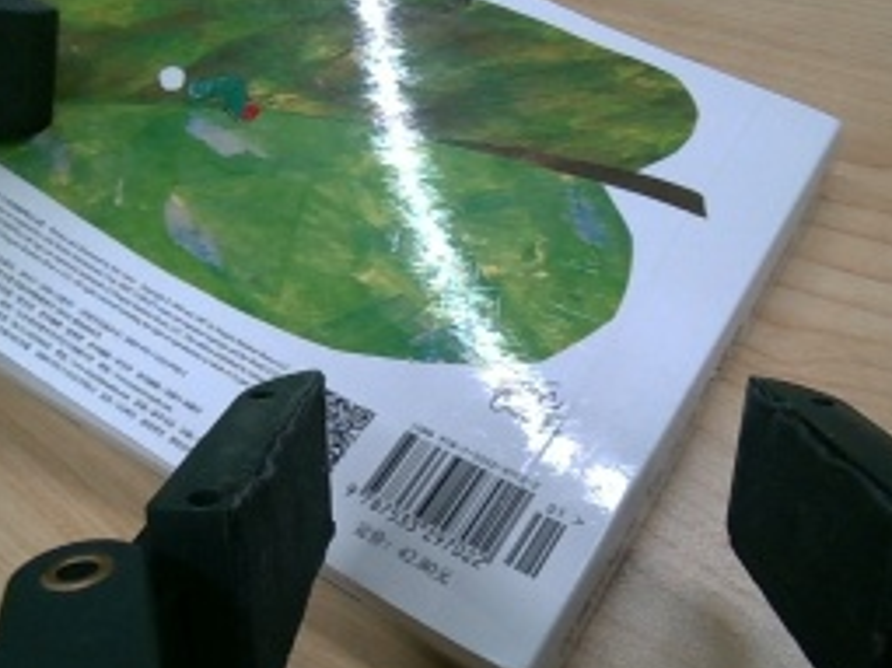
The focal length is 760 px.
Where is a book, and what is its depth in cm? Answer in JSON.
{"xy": [407, 187], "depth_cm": 14.9}
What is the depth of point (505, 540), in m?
0.11
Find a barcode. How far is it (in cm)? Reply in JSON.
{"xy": [428, 487], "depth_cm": 11.8}
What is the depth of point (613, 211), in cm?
14.4
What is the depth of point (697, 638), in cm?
11.4
